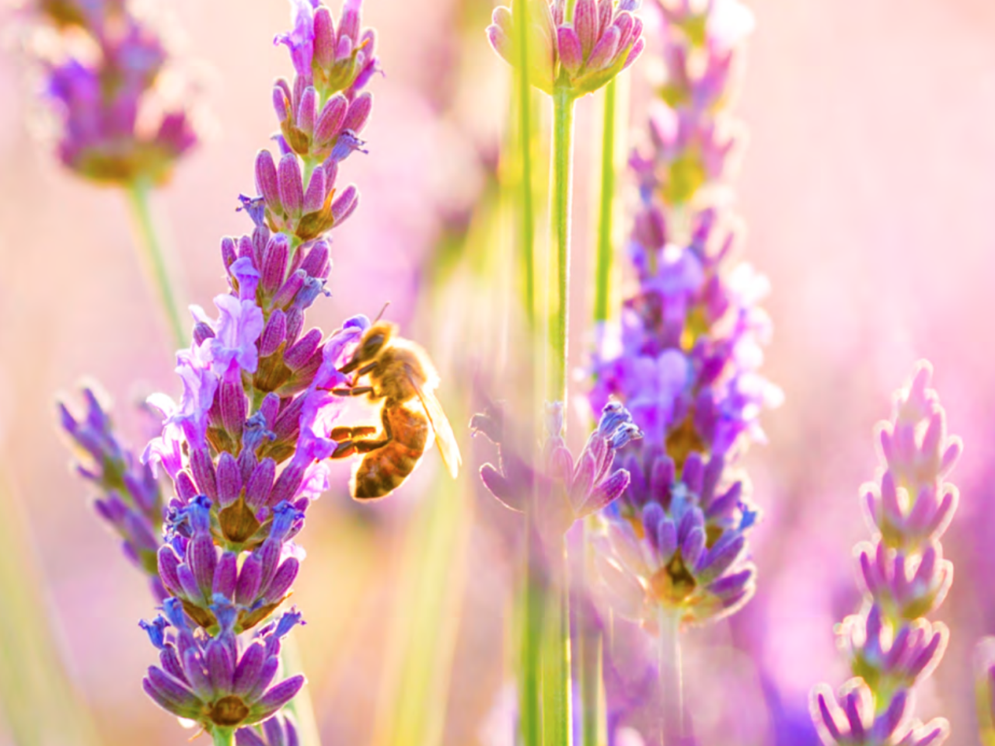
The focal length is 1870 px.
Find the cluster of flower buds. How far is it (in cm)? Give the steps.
Location: (686, 428)
Edge pixels: (682, 615), (703, 213)
Size in the image = sqrt((703 - 682)**2 + (615 - 213)**2) = 403 px
True size ~ 3.3 cm
Distance = focal length * true size / size in the image = 1870 * 3.3 / 403 = 15.3 cm
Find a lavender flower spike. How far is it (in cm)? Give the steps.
Location: (118, 482)
Edge pixels: (82, 389), (164, 596)
Size in the image = sqrt((164 - 82)**2 + (596 - 389)**2) = 223 px
True size ~ 1.8 cm
Distance = focal length * true size / size in the image = 1870 * 1.8 / 223 = 15.1 cm
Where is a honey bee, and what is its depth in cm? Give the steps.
Location: (397, 413)
Edge pixels: (393, 325), (393, 490)
Size in the image = 490 - 325 = 165 px
True size ~ 1.5 cm
Distance = focal length * true size / size in the image = 1870 * 1.5 / 165 = 17.0 cm
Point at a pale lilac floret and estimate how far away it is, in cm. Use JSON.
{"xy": [235, 336], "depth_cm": 12.9}
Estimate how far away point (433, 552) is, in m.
0.196
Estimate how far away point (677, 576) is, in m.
0.149
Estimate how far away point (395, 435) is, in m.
0.170
